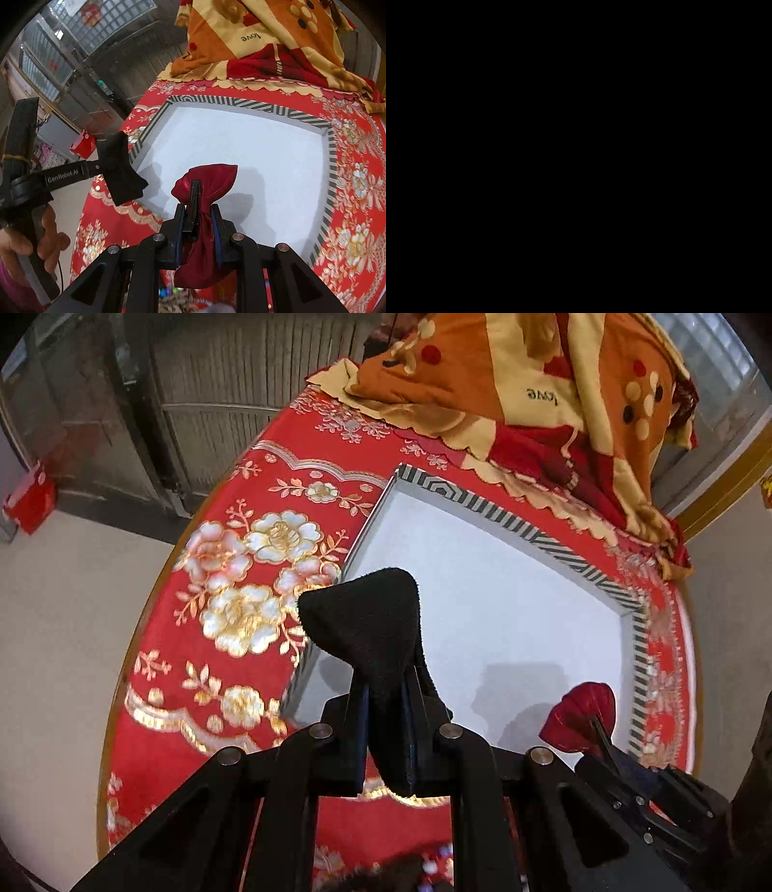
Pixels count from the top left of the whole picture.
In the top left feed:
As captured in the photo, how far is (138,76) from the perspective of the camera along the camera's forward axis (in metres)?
0.755

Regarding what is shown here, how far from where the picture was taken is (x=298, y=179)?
17.6cm

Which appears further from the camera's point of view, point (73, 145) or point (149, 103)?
point (73, 145)

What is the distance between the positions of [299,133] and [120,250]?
10.99 inches

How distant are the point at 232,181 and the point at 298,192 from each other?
11.9 centimetres

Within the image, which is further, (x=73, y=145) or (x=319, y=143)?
(x=73, y=145)

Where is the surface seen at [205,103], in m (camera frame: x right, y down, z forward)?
(0.022, -0.137, 0.280)

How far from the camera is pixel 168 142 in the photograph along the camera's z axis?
0.940 feet

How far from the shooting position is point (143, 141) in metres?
0.285

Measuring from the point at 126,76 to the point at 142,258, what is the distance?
3.529 ft

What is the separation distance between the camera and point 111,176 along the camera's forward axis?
174mm

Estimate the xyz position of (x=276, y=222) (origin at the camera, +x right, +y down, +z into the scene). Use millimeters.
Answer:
(107, 67, 165)

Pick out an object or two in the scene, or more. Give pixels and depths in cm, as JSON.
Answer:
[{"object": "red pouch", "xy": [207, 183], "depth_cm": 13.2}, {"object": "big white tray", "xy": [241, 154], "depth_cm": 22.3}]

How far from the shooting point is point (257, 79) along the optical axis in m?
0.288

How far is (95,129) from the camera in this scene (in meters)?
1.688

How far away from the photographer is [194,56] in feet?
1.204

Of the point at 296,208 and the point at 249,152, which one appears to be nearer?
the point at 296,208

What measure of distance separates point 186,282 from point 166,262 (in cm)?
2.7
